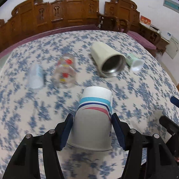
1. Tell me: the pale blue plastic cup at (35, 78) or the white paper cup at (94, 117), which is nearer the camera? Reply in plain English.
Between the pale blue plastic cup at (35, 78) and the white paper cup at (94, 117), the one more in the foreground is the white paper cup.
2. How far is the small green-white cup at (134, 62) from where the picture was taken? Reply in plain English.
From the lens, the small green-white cup at (134, 62) is about 0.28 meters away.
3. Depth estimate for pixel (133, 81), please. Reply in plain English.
Relative to the camera, pixel (133, 81) sits at a depth of 0.28 meters.
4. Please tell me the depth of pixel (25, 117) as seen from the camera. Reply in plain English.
Pixel (25, 117) has a depth from the camera of 0.18 meters.
